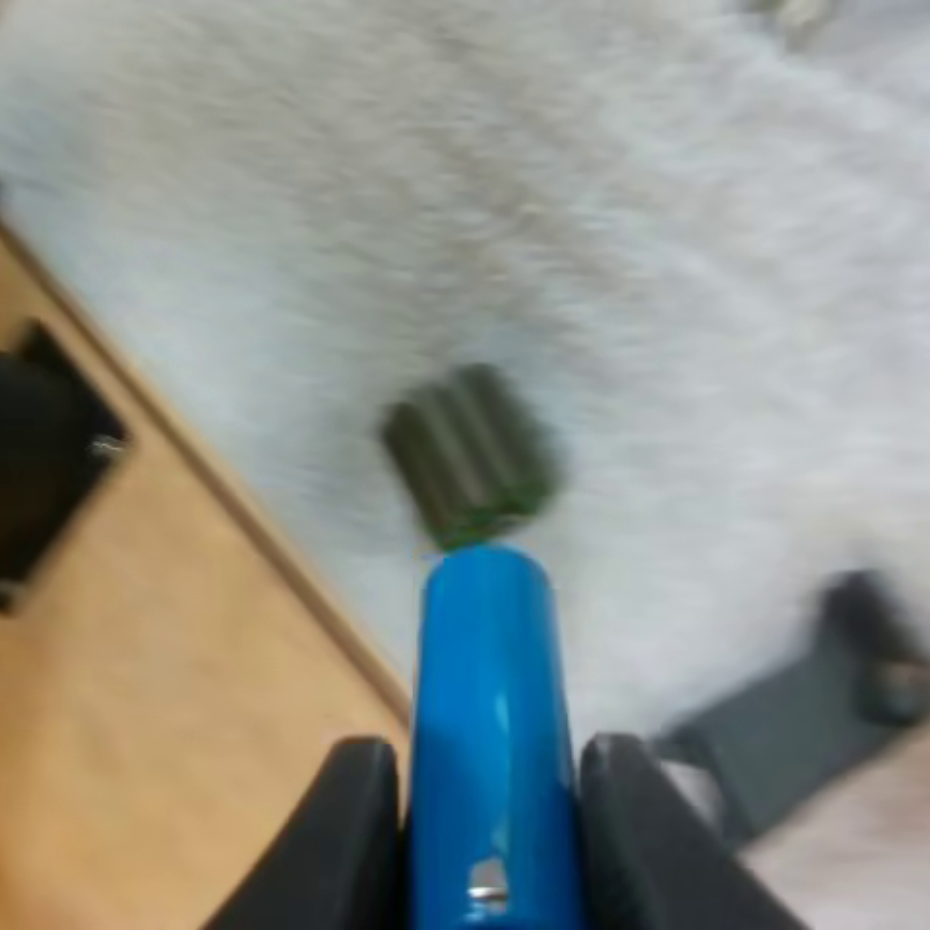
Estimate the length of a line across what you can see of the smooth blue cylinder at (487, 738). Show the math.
True size ≈ 1.5 cm
Endpoints: (413, 738), (568, 738)
Size in pixels = 568 − 413 = 155 px
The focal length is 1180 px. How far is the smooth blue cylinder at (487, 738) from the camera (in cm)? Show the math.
Distance = focal length × true size / size in pixels = 1180 × 1.5 / 155 = 11.4 cm
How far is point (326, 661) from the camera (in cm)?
38.0
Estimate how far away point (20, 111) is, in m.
0.494
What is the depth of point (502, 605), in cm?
13.2
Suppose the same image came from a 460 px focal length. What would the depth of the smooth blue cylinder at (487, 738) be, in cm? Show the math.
Distance = focal length × true size / size in pixels = 460 × 1.5 / 155 = 4.5 cm
